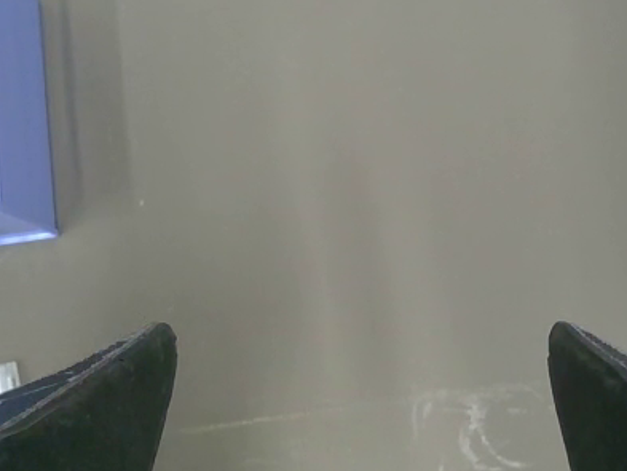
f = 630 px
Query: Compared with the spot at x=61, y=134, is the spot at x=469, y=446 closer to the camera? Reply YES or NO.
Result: YES
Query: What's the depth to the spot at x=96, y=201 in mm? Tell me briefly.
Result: 416 millimeters.
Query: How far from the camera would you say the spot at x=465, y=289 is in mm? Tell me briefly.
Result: Close to 382 millimeters.
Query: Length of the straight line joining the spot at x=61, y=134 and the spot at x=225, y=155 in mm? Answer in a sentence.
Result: The distance is about 110 millimeters.
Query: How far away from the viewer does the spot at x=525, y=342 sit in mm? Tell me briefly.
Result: About 372 millimeters from the camera.
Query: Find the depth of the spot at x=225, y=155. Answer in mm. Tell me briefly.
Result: Roughly 413 millimeters.
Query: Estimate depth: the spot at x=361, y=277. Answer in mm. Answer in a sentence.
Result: The spot at x=361, y=277 sits about 390 millimeters away.
